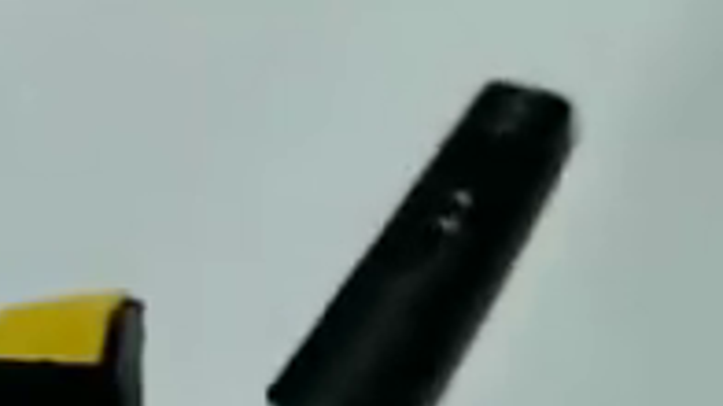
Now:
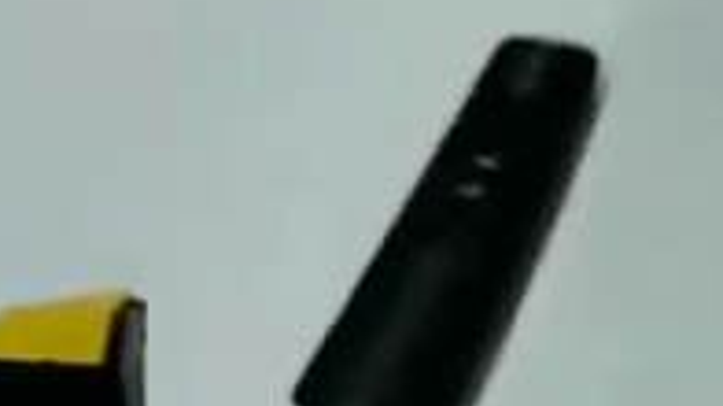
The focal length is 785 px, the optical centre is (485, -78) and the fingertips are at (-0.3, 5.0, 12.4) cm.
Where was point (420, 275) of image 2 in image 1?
[392, 295]
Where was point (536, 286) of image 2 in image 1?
[499, 309]
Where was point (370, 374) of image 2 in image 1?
[341, 379]
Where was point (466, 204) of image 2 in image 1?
[441, 235]
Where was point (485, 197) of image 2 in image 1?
[458, 229]
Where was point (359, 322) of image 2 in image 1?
[333, 334]
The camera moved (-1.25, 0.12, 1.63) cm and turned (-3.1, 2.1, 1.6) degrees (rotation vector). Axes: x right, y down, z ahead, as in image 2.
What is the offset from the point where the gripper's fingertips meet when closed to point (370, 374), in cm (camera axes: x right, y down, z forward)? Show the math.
In image 1: (341, 379)
Lens distortion: too large to triangulate
Depth ~ 16.8 cm
Right of the camera ~ -2.8 cm
Down from the camera ~ 11.1 cm
Offset = (right, down, depth) - fingertips = (-2.8, 11.1, 16.8) - (-0.3, 5.0, 12.4) = (-2.5, 6.1, 4.4) cm
Between the fingers? no
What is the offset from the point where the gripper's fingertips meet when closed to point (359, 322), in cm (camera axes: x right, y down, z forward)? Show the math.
In image 1: (333, 334)
Lens distortion: significant, but it mostly cancels in the depth
Without the rotation = (333, 334) rotated by (3.1, -2.1, -1.6) degrees = (318, 288)
Parallax in x = 318 - 359 = -41 px
Pixels from centre = 318 - 485 = -167 px
Depth = (focal length * move right - pixels from centre * move ahead) / parallax = (785 * (-1.25) - (-167) * 1.63) / (-41) = (-981.25 - (-272.21)) / (-41) = -709.04 / (-41) = 17.3 cm
Right of the camera ~ -3.1 cm
Down from the camera ~ 9.8 cm
Offset = (right, down, depth) - fingertips = (-3.1, 9.8, 17.3) - (-0.3, 5.0, 12.4) = (-2.8, 4.8, 4.9) cm
Between the fingers? no
